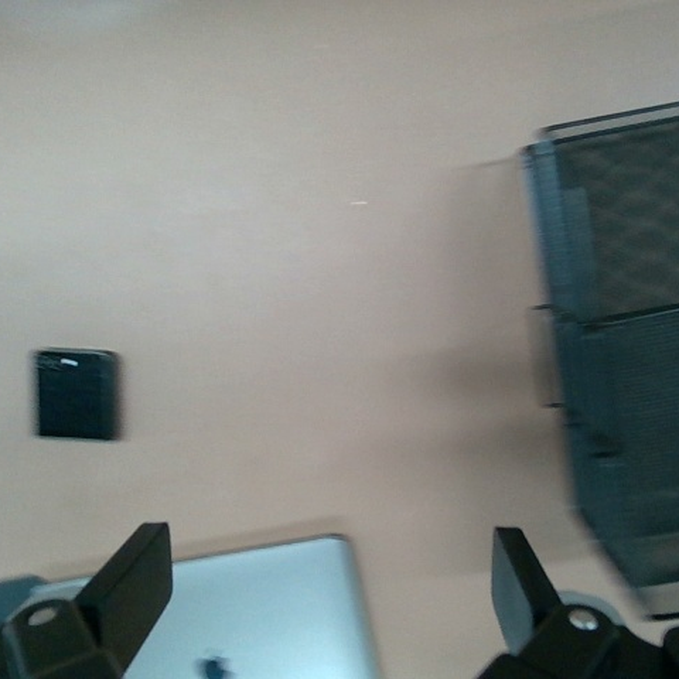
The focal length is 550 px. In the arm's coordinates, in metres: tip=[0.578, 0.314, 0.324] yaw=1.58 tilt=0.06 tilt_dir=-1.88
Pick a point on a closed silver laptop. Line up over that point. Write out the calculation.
Closed silver laptop: at (229, 608)
Where the gripper would land: (379, 372)
Error right in the picture ~ -0.146 m
Error up in the picture ~ -0.228 m
Picture right, in the arm's axes = (cos(yaw), sin(yaw)) = (cos(1.58), sin(1.58)) = (-0.009, 1.000)
Picture up, in the arm's axes = (-sin(yaw), cos(yaw)) = (-1.000, -0.009)
Move = error right * picture right + error up * picture up = -0.146 * (-0.009, 1.000) + (-0.228) * (-1.000, -0.009) = (0.229, -0.144) m
New position = tip + move = (0.578, 0.314) + (0.229, -0.144) = (0.807, 0.170) m
Distance to move = sqrt(0.229**2 + (-0.144)**2) = 0.271 m
Lined up before moving (within 0.02 m)? 0.271 >= 0.02, so no
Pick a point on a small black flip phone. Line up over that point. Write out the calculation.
Small black flip phone: at (75, 393)
Where the gripper would land: (379, 372)
Error right in the picture ~ -0.277 m
Error up in the picture ~ -0.016 m
Picture right, in the arm's axes = (cos(yaw), sin(yaw)) = (cos(1.58), sin(1.58)) = (-0.009, 1.000)
Picture up, in the arm's axes = (-sin(yaw), cos(yaw)) = (-1.000, -0.009)
Move = error right * picture right + error up * picture up = -0.277 * (-0.009, 1.000) + (-0.016) * (-1.000, -0.009) = (0.018, -0.277) m
New position = tip + move = (0.578, 0.314) + (0.018, -0.277) = (0.596, 0.037) m
Distance to move = sqrt(0.018**2 + (-0.277)**2) = 0.278 m
Lined up before moving (within 0.02 m)? 0.278 >= 0.02, so no
